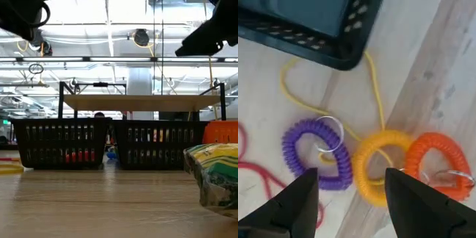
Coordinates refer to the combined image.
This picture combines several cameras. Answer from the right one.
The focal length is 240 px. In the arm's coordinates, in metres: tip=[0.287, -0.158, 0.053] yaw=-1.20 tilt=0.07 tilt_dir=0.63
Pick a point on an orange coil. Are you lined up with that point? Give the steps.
Orange coil: at (436, 164)
Spot straight below the gripper: (345, 139)
Gap right in the picture ≈ 0.063 m
Gap up in the picture ≈ -0.017 m
Picture right, in the arm's axes = (cos(yaw), sin(yaw)) = (cos(-1.20), sin(-1.20)) = (0.362, -0.932)
Picture up, in the arm's axes = (-sin(yaw), cos(yaw)) = (0.932, 0.362)
Move = gap right × picture right + gap up × picture up = 0.063 × (0.362, -0.932) + (-0.017) × (0.932, 0.362) = (0.007, -0.065) m
Target = tip + move = (0.287, -0.158) + (0.007, -0.065) = (0.294, -0.223) m
Distance to move = √(0.007² + (-0.065)²) = 0.065 m
Lined up (within 0.02 m)? 0.065 ≥ 0.02, so no
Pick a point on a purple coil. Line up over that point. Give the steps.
Purple coil: at (316, 154)
Spot straight below the gripper: (345, 139)
Gap right in the picture ≈ -0.020 m
Gap up in the picture ≈ -0.014 m
Picture right, in the arm's axes = (cos(yaw), sin(yaw)) = (cos(-1.20), sin(-1.20)) = (0.362, -0.932)
Picture up, in the arm's axes = (-sin(yaw), cos(yaw)) = (0.932, 0.362)
Move = gap right × picture right + gap up × picture up = -0.020 × (0.362, -0.932) + (-0.014) × (0.932, 0.362) = (-0.020, 0.014) m
Target = tip + move = (0.287, -0.158) + (-0.020, 0.014) = (0.267, -0.144) m
Distance to move = √((-0.020)² + 0.014²) = 0.024 m
Already lined up (within 0.02 m)? 0.024 ≥ 0.02, so no
